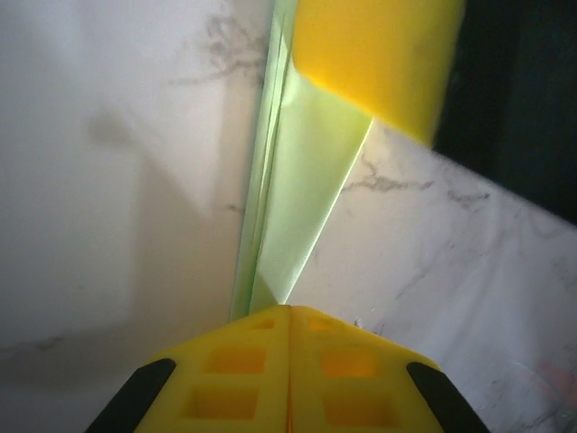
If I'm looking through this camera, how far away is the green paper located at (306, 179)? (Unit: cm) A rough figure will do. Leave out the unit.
9
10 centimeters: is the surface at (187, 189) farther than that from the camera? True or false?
false
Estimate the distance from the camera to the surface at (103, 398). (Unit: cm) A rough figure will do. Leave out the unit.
7
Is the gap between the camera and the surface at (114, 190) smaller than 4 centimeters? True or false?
false
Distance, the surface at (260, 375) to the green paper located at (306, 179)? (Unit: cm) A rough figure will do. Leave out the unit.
5
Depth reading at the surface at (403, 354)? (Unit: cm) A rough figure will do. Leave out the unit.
7
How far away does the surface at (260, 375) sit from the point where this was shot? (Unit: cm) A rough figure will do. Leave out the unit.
6
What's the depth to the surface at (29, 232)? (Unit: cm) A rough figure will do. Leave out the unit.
6
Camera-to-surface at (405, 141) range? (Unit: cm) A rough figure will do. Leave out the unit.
11
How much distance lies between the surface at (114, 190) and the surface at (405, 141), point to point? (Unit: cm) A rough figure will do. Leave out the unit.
8
